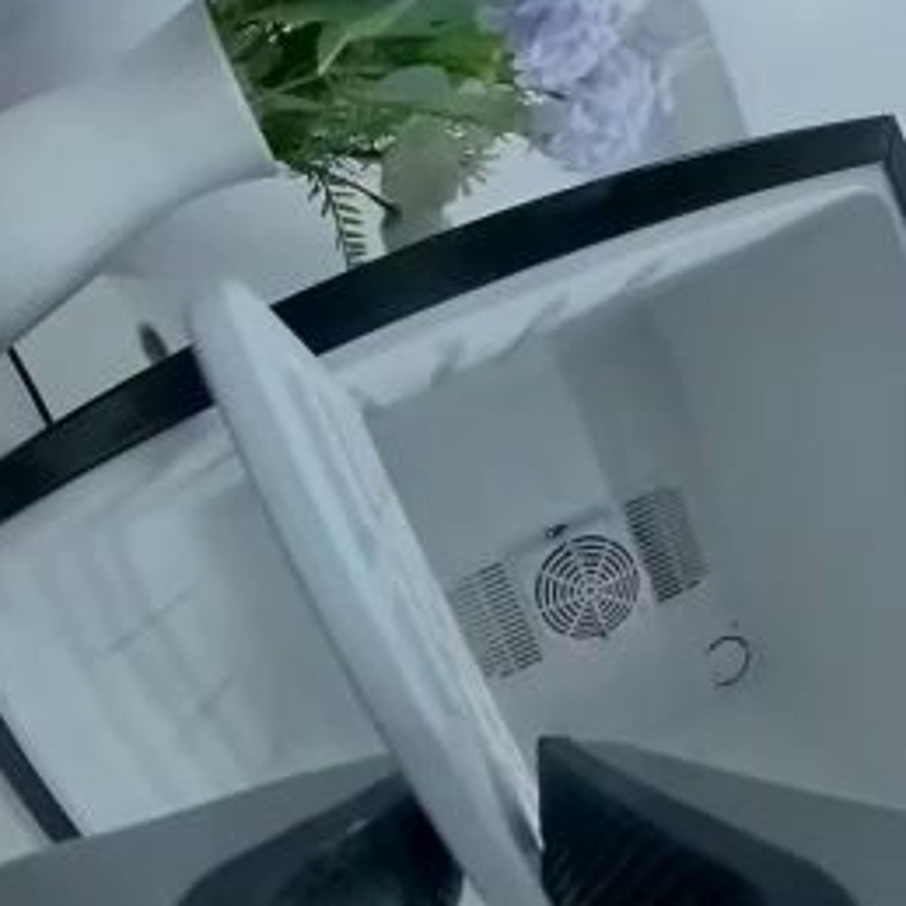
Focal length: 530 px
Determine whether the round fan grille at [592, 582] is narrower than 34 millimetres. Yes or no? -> no
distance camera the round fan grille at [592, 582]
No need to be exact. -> Along the camera's viewing axis, the round fan grille at [592, 582] is 15 inches out.
